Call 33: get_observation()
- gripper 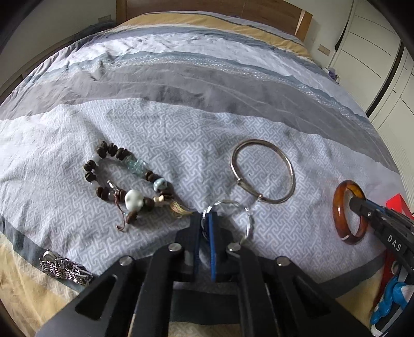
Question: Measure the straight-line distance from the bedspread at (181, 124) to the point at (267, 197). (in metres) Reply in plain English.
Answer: Somewhere around 0.104 metres.

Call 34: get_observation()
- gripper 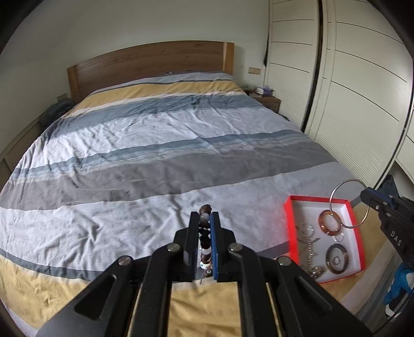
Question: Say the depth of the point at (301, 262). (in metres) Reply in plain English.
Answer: I'd estimate 0.240 metres.

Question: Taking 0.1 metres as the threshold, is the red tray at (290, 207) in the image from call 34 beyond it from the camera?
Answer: Yes.

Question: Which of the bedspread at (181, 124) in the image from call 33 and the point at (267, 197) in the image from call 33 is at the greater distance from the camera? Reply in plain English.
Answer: the bedspread at (181, 124) in the image from call 33

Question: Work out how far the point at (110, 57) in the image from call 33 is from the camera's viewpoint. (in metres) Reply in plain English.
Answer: The camera is 0.270 metres from the point at (110, 57) in the image from call 33.

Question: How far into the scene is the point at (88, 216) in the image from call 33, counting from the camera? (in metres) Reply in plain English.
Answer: Somewhere near 0.091 metres.

